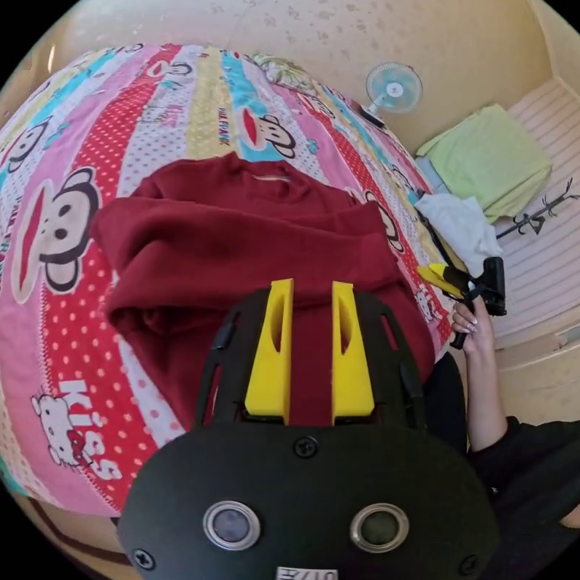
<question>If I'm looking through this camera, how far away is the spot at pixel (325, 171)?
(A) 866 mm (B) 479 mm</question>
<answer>B</answer>
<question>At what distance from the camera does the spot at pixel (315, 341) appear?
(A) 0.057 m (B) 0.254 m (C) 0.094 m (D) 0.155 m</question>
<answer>B</answer>
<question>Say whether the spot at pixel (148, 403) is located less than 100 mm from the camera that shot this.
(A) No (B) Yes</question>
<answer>A</answer>
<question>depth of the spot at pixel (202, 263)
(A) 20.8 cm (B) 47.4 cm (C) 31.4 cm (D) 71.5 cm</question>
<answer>A</answer>
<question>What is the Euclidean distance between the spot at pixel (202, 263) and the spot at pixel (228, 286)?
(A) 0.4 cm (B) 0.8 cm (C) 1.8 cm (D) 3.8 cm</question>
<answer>D</answer>
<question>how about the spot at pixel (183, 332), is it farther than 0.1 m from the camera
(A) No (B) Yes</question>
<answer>B</answer>
